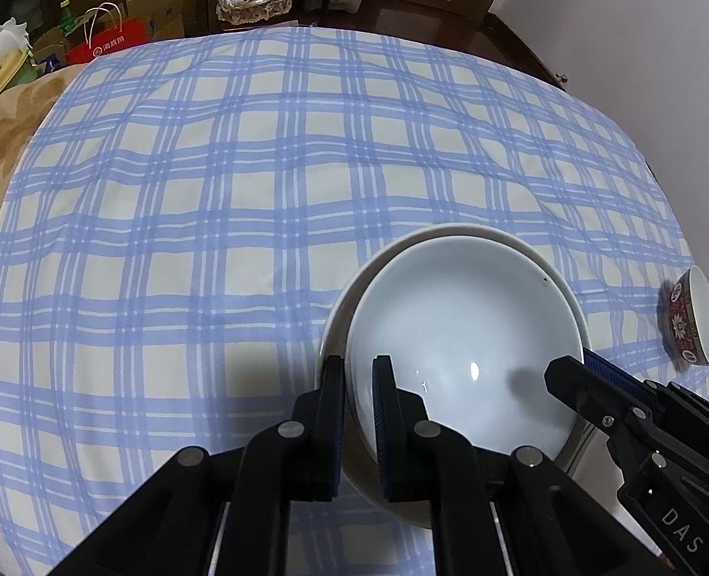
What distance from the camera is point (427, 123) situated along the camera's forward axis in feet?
0.80

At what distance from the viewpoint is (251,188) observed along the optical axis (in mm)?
198

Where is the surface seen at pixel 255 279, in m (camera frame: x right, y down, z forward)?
(-0.056, -0.005, 0.179)

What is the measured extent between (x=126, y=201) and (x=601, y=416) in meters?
0.29

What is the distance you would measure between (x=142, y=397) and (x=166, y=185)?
137 millimetres

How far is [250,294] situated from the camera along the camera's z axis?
17.5 cm

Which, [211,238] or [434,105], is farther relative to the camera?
[434,105]

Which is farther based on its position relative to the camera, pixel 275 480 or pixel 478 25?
pixel 478 25

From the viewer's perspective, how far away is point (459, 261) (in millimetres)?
141

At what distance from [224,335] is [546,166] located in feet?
1.02

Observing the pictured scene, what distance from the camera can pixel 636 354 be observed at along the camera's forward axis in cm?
20.4

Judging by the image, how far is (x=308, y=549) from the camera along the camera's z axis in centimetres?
13.3

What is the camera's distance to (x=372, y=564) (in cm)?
13.3

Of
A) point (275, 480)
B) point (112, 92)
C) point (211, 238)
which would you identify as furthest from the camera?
point (112, 92)

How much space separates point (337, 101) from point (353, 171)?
7.5cm

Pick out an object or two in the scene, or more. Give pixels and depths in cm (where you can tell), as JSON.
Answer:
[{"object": "red patterned small bowl", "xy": [691, 321]}, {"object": "pale blue-white glazed bowl", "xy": [464, 345], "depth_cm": 15.2}, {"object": "blue-and-cream checked cloth", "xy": [238, 190], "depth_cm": 19.6}]

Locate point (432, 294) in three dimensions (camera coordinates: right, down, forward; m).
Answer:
(0.035, 0.003, 0.146)

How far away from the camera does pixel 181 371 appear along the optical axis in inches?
6.02
